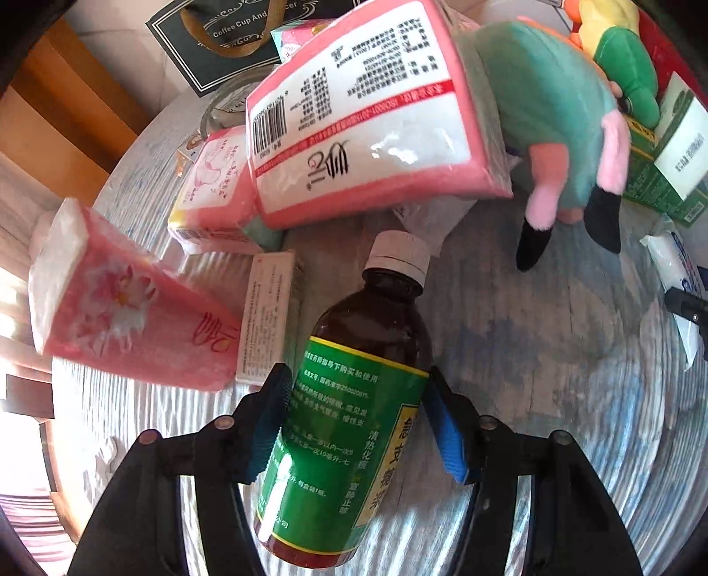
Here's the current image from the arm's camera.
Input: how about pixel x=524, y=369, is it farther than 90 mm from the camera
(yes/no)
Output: yes
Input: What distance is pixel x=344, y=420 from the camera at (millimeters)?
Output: 89 mm
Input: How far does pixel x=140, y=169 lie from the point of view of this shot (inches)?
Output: 10.4 in
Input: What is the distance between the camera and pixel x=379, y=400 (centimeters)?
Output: 9.1 cm
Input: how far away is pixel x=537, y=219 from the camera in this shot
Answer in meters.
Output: 0.096 m
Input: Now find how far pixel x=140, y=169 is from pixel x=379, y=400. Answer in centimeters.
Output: 42.3 cm
